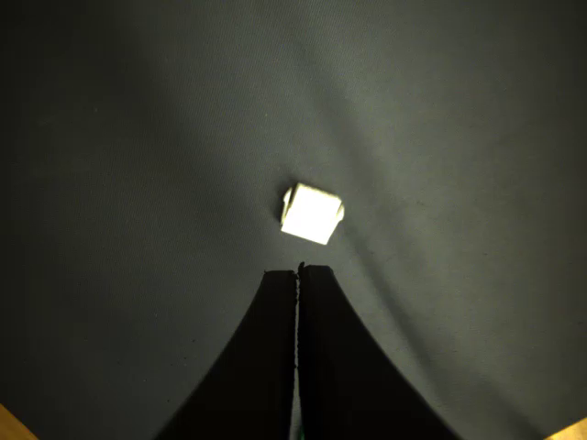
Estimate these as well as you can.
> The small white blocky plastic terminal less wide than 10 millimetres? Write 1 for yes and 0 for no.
0
